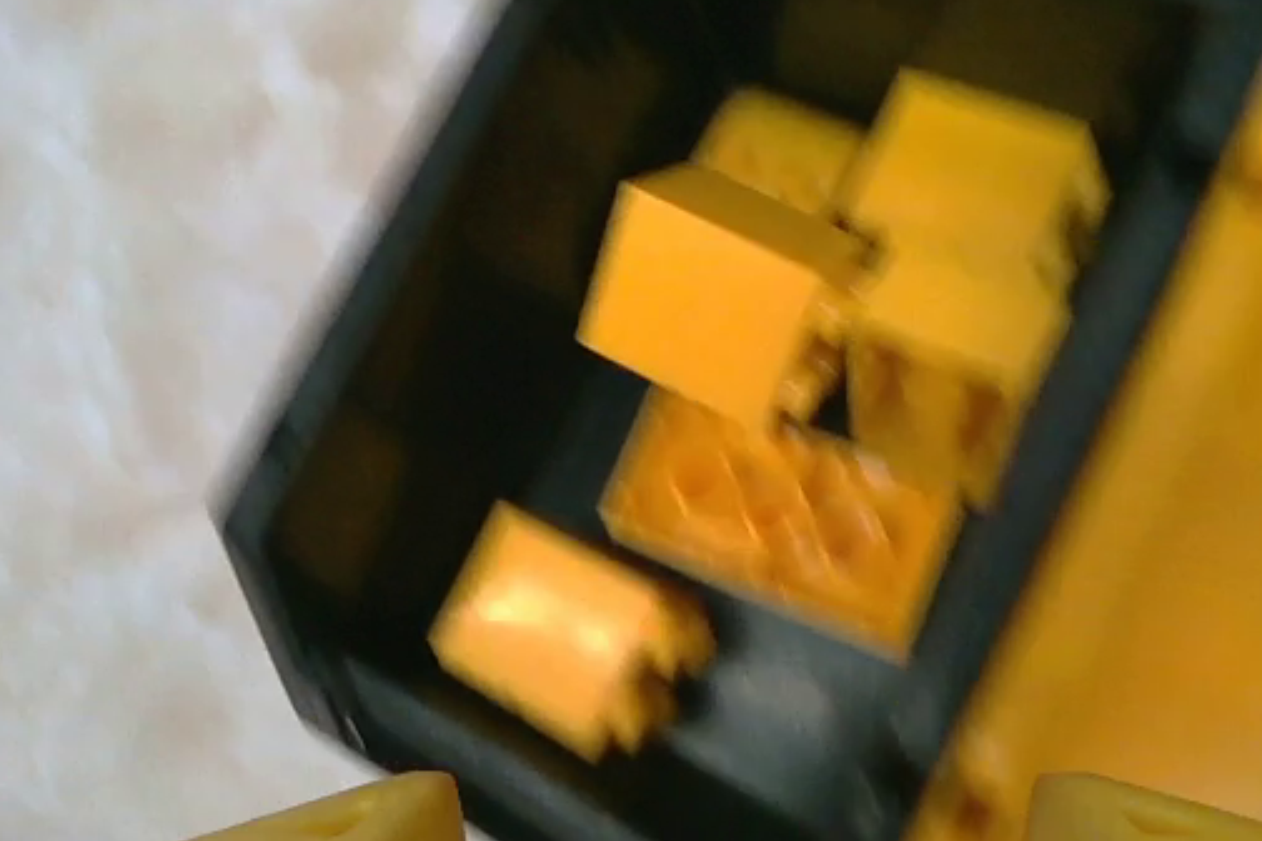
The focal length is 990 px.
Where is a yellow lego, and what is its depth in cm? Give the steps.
Pixel: (564, 634)
Endpoints: (457, 584), (673, 696)
Apparent span = √((673 − 457)² + (696 − 584)²) = 243 px
Physical span ≈ 4.9 cm
Distance = focal length × physical span ÷ apparent span = 990 × 4.9 ÷ 243 = 20.0 cm
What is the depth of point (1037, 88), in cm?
17.7
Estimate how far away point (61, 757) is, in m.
0.25
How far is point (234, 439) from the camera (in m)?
0.26
